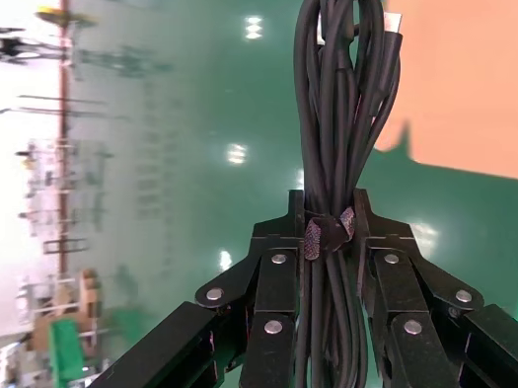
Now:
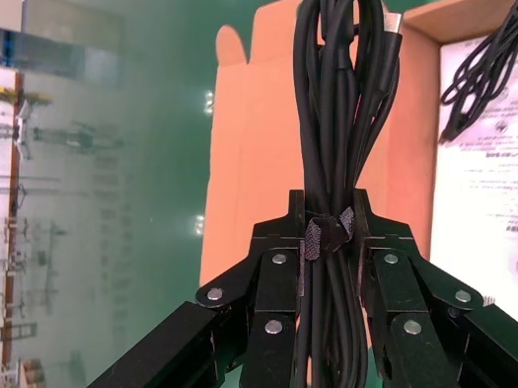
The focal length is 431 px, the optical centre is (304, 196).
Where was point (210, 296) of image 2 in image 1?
on the gripper
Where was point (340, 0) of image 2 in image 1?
moved
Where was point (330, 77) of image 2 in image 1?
moved
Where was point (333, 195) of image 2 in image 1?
moved
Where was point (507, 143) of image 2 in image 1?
out of view
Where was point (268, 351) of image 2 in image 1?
on the gripper
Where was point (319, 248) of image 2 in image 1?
moved
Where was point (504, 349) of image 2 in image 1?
on the gripper
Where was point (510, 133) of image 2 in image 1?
out of view
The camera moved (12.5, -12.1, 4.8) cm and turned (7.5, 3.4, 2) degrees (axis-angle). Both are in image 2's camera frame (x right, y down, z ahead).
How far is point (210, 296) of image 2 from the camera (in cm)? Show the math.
Same point in image 1: it moves with the camera, so can't triangulate
Depth by eye ≈ 10.9 cm
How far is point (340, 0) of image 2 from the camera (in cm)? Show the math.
Same point in image 1: it moved, so can't triangulate
Depth by eye ≈ 14.1 cm
